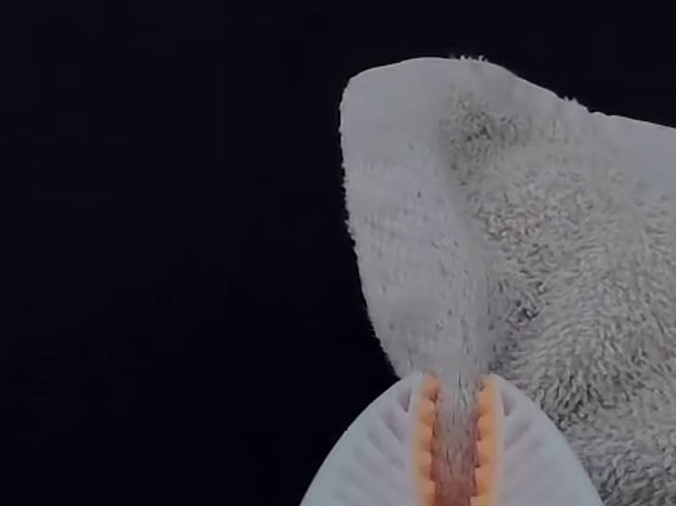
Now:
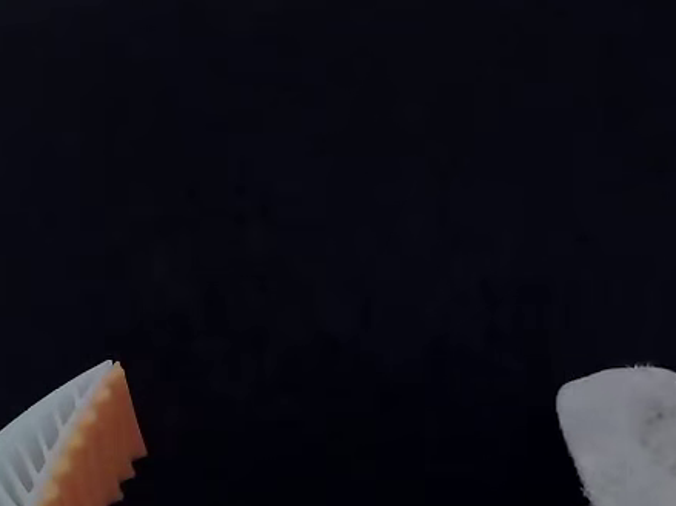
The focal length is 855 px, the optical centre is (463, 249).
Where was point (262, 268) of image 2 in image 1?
[50, 251]
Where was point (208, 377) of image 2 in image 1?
[6, 383]
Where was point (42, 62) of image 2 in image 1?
out of view
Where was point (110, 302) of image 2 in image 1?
out of view
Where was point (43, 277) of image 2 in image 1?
out of view
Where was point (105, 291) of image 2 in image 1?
out of view
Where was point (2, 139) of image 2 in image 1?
out of view
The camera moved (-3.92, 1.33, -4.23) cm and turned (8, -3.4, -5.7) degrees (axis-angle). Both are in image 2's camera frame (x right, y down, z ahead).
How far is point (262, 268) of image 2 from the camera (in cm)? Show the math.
In image 1: (50, 251)
Lens distortion: too large to triangulate
Depth ≈ 25.2 cm
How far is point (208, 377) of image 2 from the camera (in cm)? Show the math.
In image 1: (6, 383)
Lens distortion: too large to triangulate
Depth ≈ 23.2 cm
